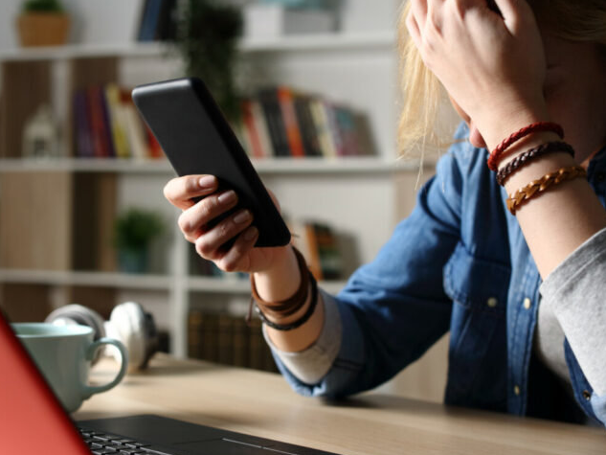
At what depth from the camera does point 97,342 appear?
939 millimetres

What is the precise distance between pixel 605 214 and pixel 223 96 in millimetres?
2558

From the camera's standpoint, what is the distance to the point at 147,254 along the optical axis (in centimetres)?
367

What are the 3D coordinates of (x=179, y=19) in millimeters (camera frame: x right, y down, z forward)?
(-455, -764, 3334)

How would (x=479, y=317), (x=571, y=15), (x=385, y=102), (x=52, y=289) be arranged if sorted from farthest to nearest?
(x=52, y=289) → (x=385, y=102) → (x=479, y=317) → (x=571, y=15)

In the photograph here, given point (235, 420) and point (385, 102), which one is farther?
point (385, 102)

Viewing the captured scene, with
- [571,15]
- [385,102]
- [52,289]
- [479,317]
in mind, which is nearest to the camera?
[571,15]

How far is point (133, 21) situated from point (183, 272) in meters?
1.09

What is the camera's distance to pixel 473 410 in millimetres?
1018

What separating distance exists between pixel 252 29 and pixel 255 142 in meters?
0.40

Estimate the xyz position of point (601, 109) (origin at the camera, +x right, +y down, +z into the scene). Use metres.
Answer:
(0.32, -0.13, 0.97)

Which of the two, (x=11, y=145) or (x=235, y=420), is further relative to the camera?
(x=11, y=145)

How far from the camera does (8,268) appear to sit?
3690mm

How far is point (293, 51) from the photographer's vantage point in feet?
11.2

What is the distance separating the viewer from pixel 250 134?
3275mm

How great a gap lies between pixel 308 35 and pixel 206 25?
0.38 metres

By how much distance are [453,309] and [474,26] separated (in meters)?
0.47

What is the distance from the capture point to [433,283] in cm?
123

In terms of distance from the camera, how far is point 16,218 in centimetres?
368

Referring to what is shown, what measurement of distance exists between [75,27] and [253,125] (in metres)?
1.08

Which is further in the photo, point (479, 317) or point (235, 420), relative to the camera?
point (479, 317)

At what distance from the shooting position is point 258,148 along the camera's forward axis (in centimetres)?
327

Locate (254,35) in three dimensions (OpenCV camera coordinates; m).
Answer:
(-0.18, -0.69, 3.25)
